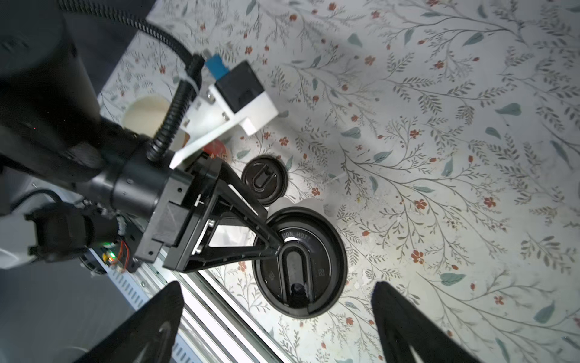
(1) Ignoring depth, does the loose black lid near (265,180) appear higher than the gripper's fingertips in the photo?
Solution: Yes.
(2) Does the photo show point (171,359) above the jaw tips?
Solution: No.
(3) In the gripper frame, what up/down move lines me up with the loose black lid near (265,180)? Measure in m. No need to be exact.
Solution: The up/down move of the end effector in its own frame that lines it up with the loose black lid near (265,180) is 0.08 meters down.
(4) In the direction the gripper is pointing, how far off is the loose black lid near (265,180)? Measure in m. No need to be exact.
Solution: The axial distance from the jaws to the loose black lid near (265,180) is 0.26 meters.
